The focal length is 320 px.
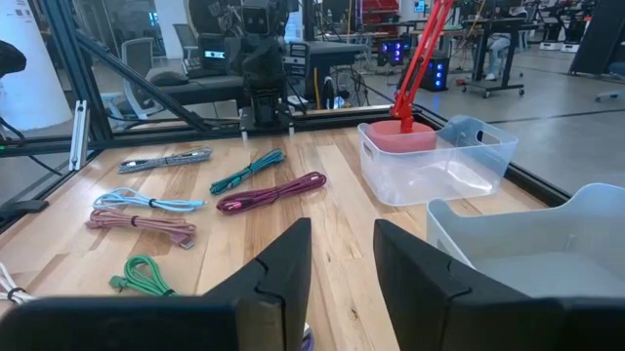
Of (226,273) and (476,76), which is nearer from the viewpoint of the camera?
(226,273)

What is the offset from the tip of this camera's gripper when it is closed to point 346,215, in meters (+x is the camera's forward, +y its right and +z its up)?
(0.314, 0.034, -0.034)

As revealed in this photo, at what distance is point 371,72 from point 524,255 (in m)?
5.714

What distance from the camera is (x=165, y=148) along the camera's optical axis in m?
0.688

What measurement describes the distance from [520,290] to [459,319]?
30.5cm

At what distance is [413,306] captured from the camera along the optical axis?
73 mm

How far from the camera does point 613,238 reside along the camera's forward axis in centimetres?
30.3

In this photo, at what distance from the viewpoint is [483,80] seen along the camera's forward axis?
512.5 centimetres

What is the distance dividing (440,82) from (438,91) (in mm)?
196

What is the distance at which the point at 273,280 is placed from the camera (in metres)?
0.064

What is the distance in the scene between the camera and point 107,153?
67.3 centimetres

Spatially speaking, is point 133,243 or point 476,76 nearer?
point 133,243

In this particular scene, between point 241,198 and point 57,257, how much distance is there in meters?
0.223

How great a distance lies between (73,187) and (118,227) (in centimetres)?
19.5

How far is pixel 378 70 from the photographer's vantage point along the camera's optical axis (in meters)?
5.735

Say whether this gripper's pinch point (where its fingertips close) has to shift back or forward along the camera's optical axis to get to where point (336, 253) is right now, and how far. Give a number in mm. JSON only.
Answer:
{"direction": "forward", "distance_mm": 247}

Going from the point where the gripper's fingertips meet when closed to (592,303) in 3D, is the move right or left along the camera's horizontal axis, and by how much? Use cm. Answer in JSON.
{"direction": "right", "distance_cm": 2.0}

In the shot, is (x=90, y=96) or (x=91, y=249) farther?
(x=90, y=96)

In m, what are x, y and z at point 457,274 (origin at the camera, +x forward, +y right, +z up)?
(0.066, 0.030, -0.021)

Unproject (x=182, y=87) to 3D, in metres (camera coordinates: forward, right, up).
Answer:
(0.993, -0.413, 0.284)

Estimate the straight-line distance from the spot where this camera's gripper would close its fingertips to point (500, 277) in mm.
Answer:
278

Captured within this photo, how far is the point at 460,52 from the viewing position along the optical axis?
5593 mm

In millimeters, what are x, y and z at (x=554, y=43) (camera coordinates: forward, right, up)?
(5589, 4318, 2392)

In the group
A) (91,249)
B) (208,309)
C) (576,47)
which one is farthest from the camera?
(576,47)

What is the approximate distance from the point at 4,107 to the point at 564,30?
26.807 ft

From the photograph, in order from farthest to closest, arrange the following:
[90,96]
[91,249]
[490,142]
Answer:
[90,96] → [490,142] → [91,249]

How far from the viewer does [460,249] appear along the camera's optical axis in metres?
0.320
